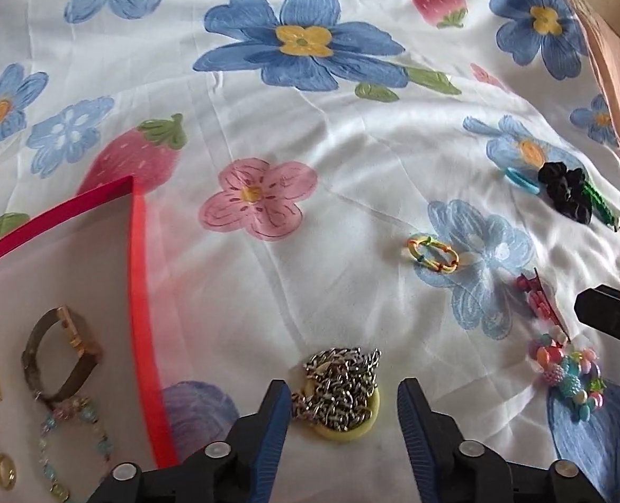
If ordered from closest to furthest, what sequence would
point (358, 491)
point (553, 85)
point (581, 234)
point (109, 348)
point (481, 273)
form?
point (358, 491)
point (109, 348)
point (481, 273)
point (581, 234)
point (553, 85)

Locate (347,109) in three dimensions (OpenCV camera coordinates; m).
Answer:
(0.032, -0.136, 0.289)

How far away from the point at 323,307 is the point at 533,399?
129mm

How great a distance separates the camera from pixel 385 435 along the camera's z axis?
0.422 ft

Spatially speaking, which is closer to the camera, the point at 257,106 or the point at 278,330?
the point at 278,330

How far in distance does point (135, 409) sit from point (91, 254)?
4.60 inches

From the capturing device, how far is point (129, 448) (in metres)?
0.118

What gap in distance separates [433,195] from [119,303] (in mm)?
224

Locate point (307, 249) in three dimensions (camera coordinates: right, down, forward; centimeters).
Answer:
(-0.2, -0.1, 19.7)

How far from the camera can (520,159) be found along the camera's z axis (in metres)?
0.286

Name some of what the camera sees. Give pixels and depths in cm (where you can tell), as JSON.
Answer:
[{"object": "red-rimmed tray", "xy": [140, 282], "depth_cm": 16.2}, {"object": "ring", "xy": [3, 471]}, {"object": "silver chain", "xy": [340, 390]}, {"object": "bead bracelet", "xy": [73, 451]}, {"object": "watch", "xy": [63, 361]}]

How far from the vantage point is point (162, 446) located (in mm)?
107

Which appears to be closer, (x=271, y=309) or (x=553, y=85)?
(x=271, y=309)

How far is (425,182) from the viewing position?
0.238 m

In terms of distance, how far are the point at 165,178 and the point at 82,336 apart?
0.451ft

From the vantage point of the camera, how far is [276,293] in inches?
6.99

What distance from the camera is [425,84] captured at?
369mm

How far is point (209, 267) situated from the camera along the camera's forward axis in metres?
0.188
